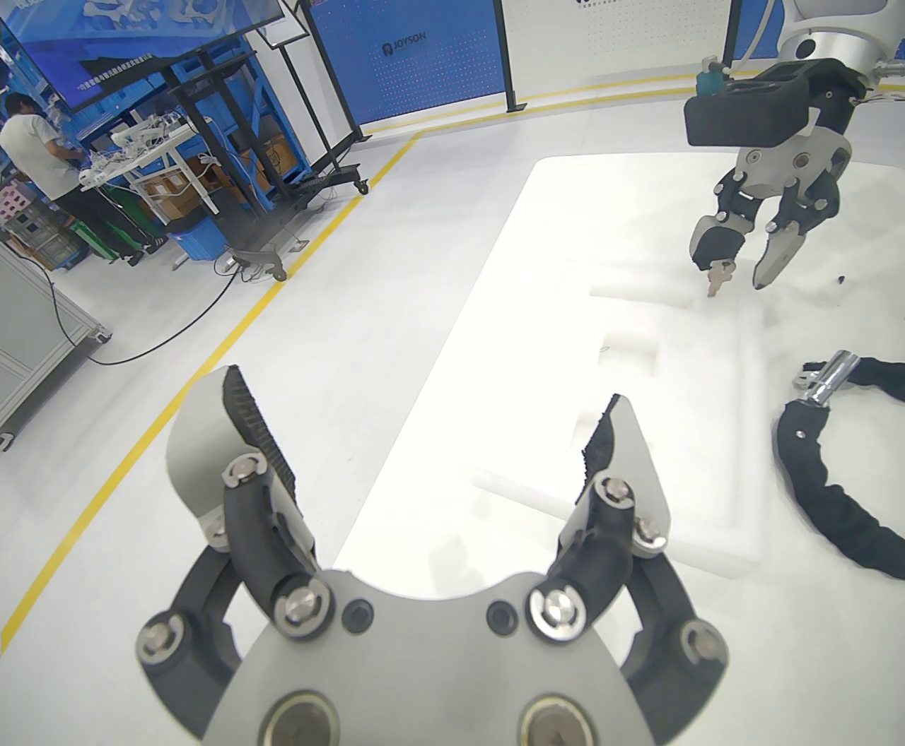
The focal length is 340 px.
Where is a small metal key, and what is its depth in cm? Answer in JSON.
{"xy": [721, 268], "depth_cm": 30.4}
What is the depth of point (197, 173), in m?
2.164
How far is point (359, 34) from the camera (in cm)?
259.3
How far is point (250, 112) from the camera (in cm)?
235.1
